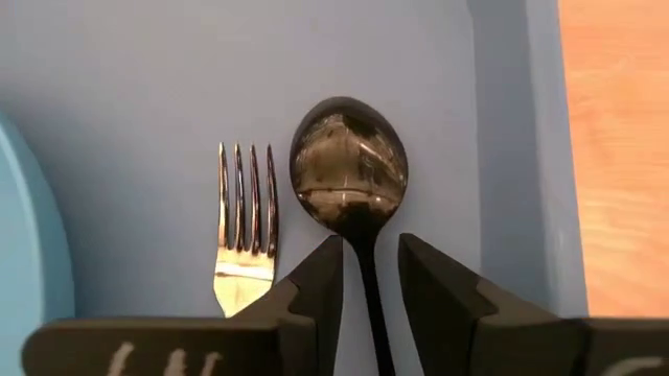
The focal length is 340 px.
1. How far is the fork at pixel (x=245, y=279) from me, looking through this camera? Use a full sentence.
Looking through the camera, the fork at pixel (x=245, y=279) is about 11.3 centimeters away.
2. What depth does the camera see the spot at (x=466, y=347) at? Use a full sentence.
The depth of the spot at (x=466, y=347) is 6.1 centimeters.
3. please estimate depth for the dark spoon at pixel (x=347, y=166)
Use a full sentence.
In this image, the depth of the dark spoon at pixel (x=347, y=166) is roughly 10.7 centimeters.
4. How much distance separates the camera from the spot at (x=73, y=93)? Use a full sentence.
The z-distance from the camera to the spot at (x=73, y=93) is 13.6 centimeters.
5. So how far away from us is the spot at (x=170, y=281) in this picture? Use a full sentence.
The spot at (x=170, y=281) sits 11.7 centimeters from the camera.
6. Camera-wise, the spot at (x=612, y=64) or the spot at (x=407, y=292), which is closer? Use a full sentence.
Checking the spot at (x=612, y=64) against the spot at (x=407, y=292), the one with less depth is the spot at (x=407, y=292).
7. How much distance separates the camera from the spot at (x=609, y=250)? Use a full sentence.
Looking through the camera, the spot at (x=609, y=250) is about 11.2 centimeters away.
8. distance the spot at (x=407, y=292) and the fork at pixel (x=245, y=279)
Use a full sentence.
Taking depth into account, the spot at (x=407, y=292) and the fork at pixel (x=245, y=279) are 5.4 centimeters apart.
